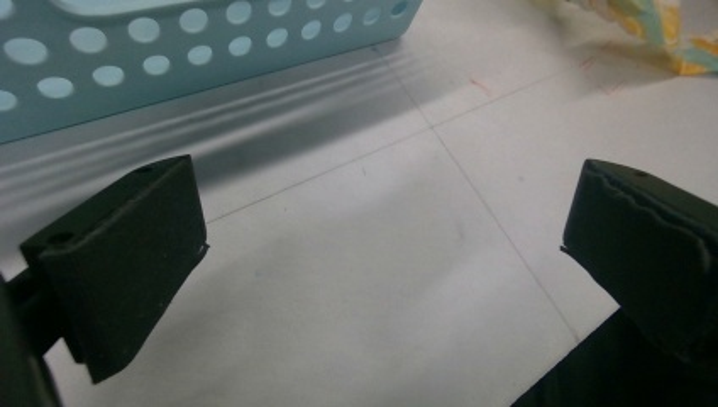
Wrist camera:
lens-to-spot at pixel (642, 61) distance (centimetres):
23
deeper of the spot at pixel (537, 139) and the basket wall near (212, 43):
spot at pixel (537, 139)
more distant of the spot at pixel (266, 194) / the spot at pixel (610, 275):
spot at pixel (266, 194)
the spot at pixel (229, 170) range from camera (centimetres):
14
